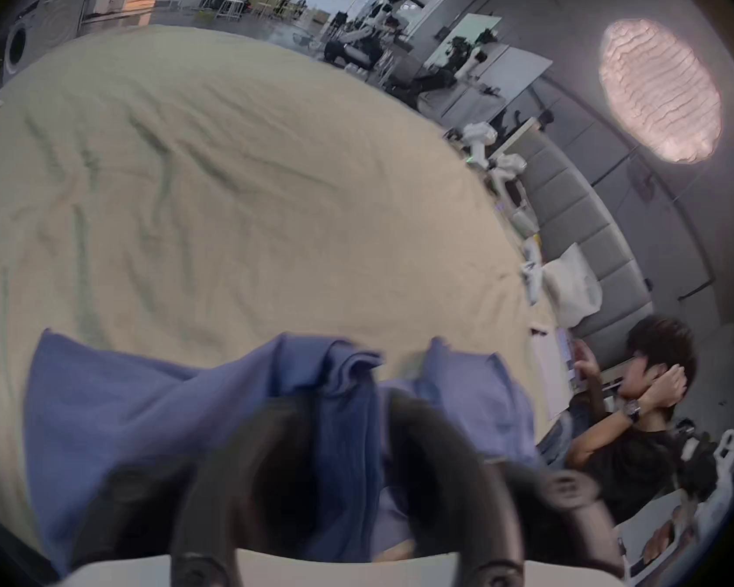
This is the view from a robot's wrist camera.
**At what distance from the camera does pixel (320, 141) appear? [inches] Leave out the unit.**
11.6

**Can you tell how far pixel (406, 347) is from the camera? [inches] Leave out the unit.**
8.6

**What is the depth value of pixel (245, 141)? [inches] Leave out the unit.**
8.4

